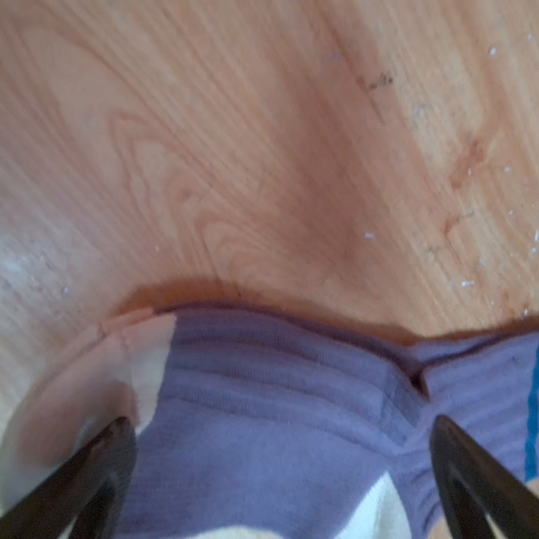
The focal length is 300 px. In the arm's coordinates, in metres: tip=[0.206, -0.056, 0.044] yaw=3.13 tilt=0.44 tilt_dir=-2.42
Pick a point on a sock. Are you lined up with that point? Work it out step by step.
Sock: at (283, 412)
Spot straight below the gripper: (257, 394)
Error right in the picture: about 0.011 m
Error up in the picture: about -0.011 m
Picture right, in the arm's axes = (cos(yaw), sin(yaw)) = (cos(3.13), sin(3.13)) = (-1.000, 0.012)
Picture up, in the arm's axes = (-sin(yaw), cos(yaw)) = (-0.012, -1.000)
Move = error right * picture right + error up * picture up = 0.011 * (-1.000, 0.012) + (-0.011) * (-0.012, -1.000) = (-0.011, 0.011) m
New position = tip + move = (0.206, -0.056) + (-0.011, 0.011) = (0.195, -0.045) m
Distance to move = sqrt((-0.011)^2 + 0.011^2) = 0.016 m
Lined up (within 0.02 m)? 0.016 < 0.02, so yes
